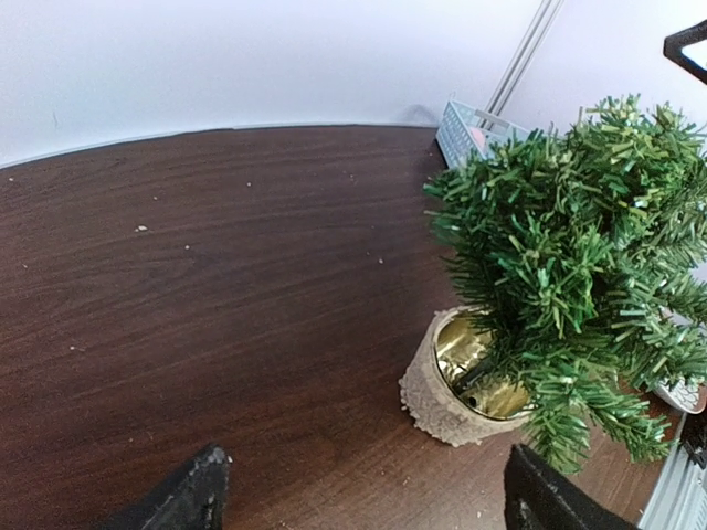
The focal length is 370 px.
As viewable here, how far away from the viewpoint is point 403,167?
21.81 inches

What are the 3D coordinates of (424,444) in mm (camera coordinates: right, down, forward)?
(50, 135, 276)

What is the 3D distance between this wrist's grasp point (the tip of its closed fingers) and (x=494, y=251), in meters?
0.107

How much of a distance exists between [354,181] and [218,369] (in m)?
0.312

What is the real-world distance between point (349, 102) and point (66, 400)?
23.46 inches

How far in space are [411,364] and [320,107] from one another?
1.547 ft

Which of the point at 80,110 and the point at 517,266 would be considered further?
the point at 80,110

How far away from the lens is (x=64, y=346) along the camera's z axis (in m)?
0.224

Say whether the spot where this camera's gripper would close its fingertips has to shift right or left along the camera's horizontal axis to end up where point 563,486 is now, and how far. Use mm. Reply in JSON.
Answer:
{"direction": "right", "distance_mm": 44}

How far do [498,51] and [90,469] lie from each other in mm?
931

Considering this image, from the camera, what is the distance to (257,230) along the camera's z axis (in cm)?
37.1

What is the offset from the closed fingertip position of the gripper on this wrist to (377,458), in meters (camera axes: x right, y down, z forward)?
(0.010, 0.084, 0.164)

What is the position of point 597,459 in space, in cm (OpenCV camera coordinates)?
(24.9, 19.5, 30.9)

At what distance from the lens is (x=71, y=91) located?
1.071 feet

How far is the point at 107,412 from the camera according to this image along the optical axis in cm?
21.0

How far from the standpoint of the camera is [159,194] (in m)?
0.359

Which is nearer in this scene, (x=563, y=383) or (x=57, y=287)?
(x=563, y=383)

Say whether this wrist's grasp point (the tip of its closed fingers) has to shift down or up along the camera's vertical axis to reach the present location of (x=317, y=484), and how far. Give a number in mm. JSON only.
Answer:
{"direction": "down", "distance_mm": 92}

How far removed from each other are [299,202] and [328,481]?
0.988 ft

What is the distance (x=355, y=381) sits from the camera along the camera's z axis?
296 millimetres

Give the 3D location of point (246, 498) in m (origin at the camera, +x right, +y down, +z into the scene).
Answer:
(-0.077, 0.147, 0.209)

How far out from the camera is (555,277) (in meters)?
0.130

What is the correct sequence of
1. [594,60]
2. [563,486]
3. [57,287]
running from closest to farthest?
[563,486] → [57,287] → [594,60]

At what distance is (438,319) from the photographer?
0.279 meters

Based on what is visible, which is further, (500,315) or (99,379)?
(99,379)

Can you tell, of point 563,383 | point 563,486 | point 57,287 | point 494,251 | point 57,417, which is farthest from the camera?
point 57,287

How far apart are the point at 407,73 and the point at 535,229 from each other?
0.595m
